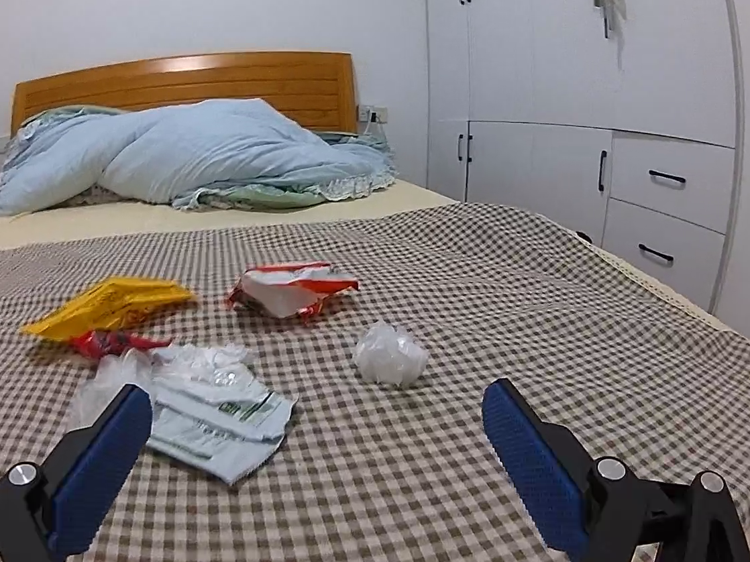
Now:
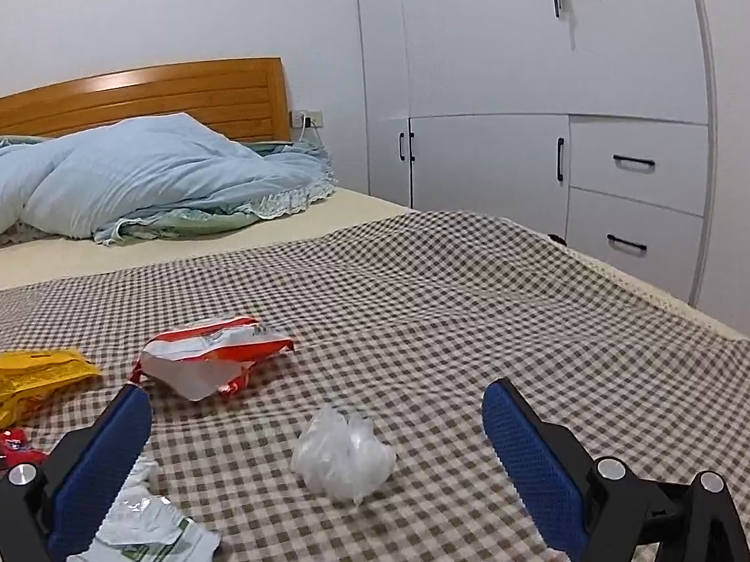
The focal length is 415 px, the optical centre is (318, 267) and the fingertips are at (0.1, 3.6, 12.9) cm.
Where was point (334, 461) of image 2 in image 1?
[384, 352]
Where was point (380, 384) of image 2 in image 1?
[422, 321]
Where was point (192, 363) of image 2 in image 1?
[281, 289]
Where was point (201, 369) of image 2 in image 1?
[286, 295]
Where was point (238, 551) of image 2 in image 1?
[308, 412]
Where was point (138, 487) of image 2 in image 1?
[235, 364]
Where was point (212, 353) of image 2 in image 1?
[297, 283]
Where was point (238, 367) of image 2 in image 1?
[315, 296]
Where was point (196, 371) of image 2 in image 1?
[282, 296]
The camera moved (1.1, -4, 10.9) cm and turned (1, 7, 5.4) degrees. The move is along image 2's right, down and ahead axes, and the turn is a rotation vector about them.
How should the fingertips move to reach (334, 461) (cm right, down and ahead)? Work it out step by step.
Same point in image 1: (384, 352)
Lens distortion: too large to triangulate
Depth ≈ 22.4 cm
Right of the camera ≈ 1.0 cm
Down from the camera ≈ 11.3 cm
Offset = (right, down, depth) - fingertips = (1.0, 11.3, 22.4) - (0.1, 3.6, 12.9) = (0.9, 7.7, 9.5) cm
Between the fingers? no
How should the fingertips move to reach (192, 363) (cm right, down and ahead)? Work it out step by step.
Same point in image 1: (281, 289)
Lens distortion: too large to triangulate
Depth ≈ 30.7 cm
Right of the camera ≈ -9.8 cm
Down from the camera ≈ 7.5 cm
Offset = (right, down, depth) - fingertips = (-9.8, 7.5, 30.7) - (0.1, 3.6, 12.9) = (-9.9, 3.9, 17.8) cm
Between the fingers? no
